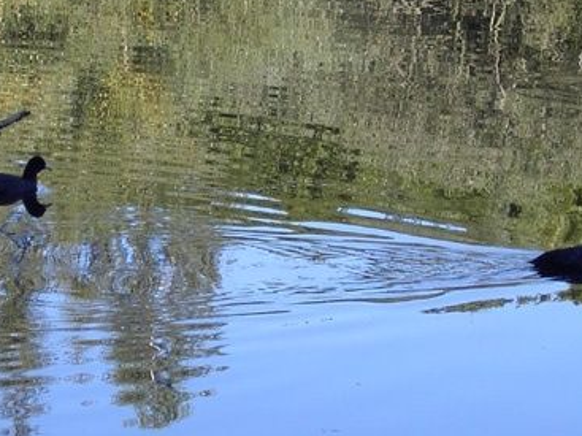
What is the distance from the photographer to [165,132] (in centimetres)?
1907

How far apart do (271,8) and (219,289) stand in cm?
1302

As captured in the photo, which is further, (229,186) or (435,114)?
(435,114)

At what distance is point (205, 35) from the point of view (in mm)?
25092

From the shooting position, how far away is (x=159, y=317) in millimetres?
13650

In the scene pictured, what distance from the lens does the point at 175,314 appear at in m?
13.7

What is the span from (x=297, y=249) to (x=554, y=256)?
3.45ft

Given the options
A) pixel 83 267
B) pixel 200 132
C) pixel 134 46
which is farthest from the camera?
pixel 134 46

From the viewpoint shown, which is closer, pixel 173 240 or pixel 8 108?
pixel 173 240

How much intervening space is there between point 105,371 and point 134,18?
547 inches

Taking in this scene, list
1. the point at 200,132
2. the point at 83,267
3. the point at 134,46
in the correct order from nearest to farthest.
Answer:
the point at 83,267
the point at 200,132
the point at 134,46

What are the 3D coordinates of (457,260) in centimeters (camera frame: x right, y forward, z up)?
(68, 1528, -18)

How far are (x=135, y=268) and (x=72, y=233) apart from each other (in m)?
1.00

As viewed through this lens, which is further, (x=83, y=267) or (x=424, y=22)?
(x=424, y=22)

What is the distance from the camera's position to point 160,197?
16.6 meters

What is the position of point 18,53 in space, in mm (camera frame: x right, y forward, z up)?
(-1714, 23336, 1036)

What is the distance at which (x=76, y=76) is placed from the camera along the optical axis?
2200 cm

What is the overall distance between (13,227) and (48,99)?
5.24 meters

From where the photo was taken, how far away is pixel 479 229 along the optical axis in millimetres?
16165

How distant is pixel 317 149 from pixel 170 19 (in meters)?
7.72

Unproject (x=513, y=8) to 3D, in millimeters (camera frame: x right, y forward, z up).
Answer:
(1686, 28291, 1590)

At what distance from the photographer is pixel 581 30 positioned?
26.5 meters

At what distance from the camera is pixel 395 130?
20.0 meters
